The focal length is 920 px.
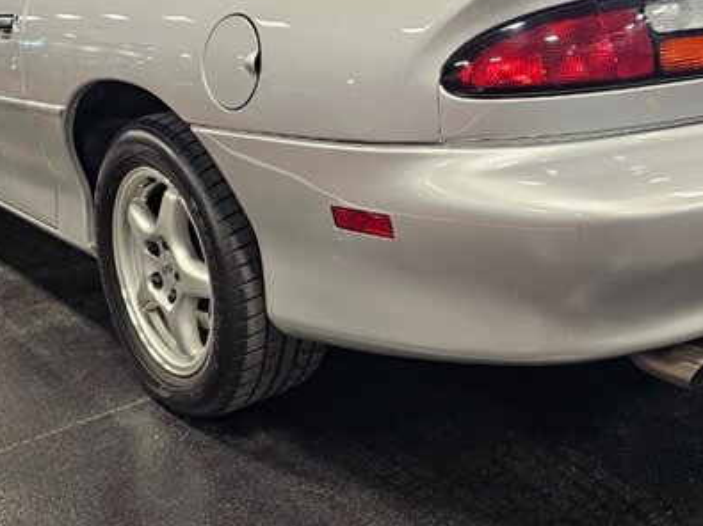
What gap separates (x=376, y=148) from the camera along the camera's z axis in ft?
4.61

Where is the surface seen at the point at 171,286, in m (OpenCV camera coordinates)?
(-0.38, 0.05, 2.04)

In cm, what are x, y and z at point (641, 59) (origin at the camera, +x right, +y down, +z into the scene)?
(44, -31, 134)

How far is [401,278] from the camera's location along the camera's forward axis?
146 centimetres

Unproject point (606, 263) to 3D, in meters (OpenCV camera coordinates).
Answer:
(0.36, 0.00, 1.28)

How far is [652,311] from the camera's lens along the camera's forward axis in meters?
1.36

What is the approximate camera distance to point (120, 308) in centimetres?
218

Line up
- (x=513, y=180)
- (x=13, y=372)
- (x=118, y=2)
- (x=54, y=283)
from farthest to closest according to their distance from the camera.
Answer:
(x=54, y=283)
(x=13, y=372)
(x=118, y=2)
(x=513, y=180)

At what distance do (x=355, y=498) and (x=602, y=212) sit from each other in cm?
77

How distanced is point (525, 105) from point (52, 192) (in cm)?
149

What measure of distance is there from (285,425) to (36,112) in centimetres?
99

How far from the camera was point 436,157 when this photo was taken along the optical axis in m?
1.35

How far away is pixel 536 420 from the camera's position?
1969 millimetres

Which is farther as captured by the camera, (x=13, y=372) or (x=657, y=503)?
(x=13, y=372)

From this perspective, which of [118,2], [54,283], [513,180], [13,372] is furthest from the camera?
[54,283]

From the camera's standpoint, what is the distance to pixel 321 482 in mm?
1801

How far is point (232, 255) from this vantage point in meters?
1.74

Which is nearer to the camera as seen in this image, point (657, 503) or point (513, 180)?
point (513, 180)

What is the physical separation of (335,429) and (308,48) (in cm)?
85

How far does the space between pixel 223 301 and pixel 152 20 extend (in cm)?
57

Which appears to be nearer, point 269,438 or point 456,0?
point 456,0

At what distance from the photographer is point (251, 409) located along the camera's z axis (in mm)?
2066

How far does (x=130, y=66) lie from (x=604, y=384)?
1.25 meters
